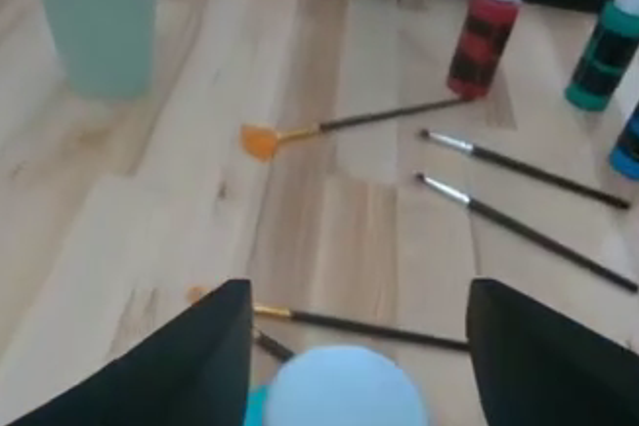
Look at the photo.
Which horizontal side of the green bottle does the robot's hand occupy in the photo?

left

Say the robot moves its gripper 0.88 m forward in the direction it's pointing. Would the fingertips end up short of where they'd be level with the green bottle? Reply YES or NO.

NO.

